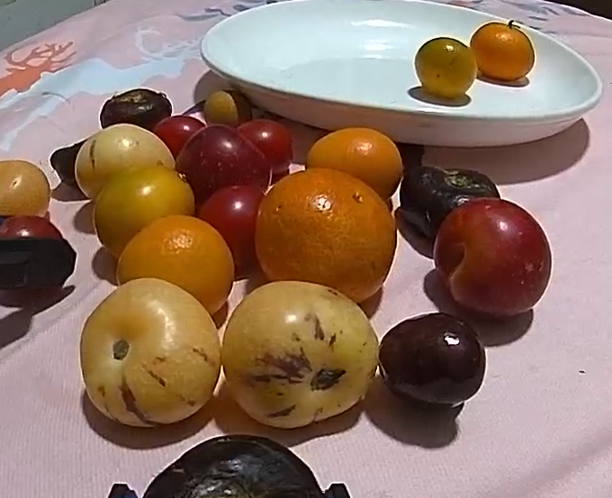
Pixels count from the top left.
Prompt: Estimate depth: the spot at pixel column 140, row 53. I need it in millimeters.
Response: 436 mm

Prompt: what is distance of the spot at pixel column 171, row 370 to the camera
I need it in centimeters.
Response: 13.2 cm

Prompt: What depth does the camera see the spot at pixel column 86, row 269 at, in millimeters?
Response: 207 mm

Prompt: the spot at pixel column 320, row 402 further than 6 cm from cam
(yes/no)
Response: yes

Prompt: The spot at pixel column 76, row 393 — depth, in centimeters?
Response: 15.6 cm

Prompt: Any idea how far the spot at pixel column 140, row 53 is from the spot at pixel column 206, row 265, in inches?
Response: 13.2 in

